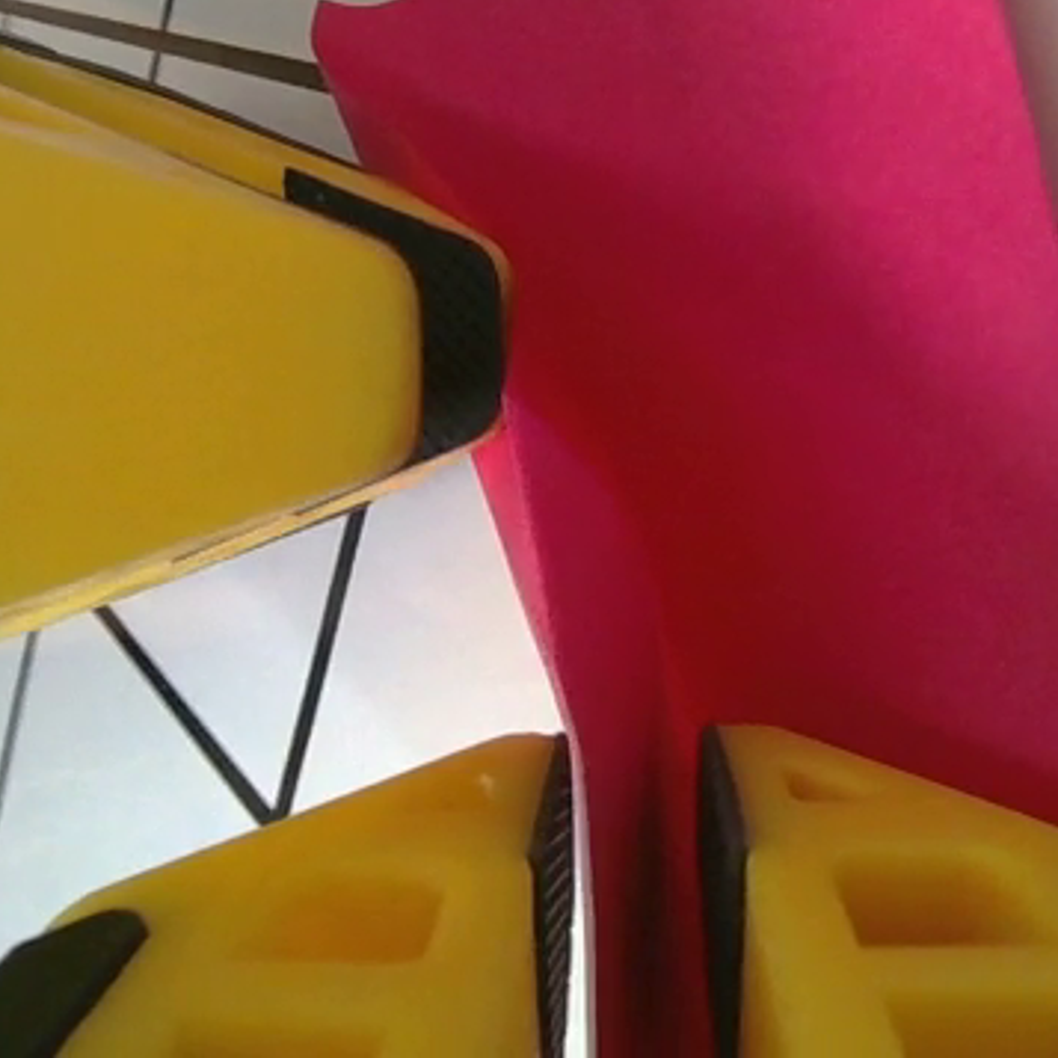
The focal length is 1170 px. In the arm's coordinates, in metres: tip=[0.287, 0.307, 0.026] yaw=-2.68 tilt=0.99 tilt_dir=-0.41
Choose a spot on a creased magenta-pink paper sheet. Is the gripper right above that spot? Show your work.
Creased magenta-pink paper sheet: pixel (801, 478)
Going straight down, the gripper lands at: (704, 781)
Offset right in the image ≈ 0.011 m
Offset up in the image ≈ 0.024 m
Image right, in the arm's axes = (cos(yaw), sin(yaw)) = (cos(-2.68), sin(-2.68)) = (-0.895, -0.445)
Image up, in the arm's axes = (-sin(yaw), cos(yaw)) = (0.445, -0.895)
Move = offset right × image right + offset up × image up = 0.011 × (-0.895, -0.445) + 0.024 × (0.445, -0.895) = (0.001, -0.026) m
New position = tip + move = (0.287, 0.307) + (0.001, -0.026) = (0.288, 0.281) m
Distance to move = √(0.001² + (-0.026)²) = 0.026 m
Lined up (within 0.02 m)? 0.026 ≥ 0.02, so no
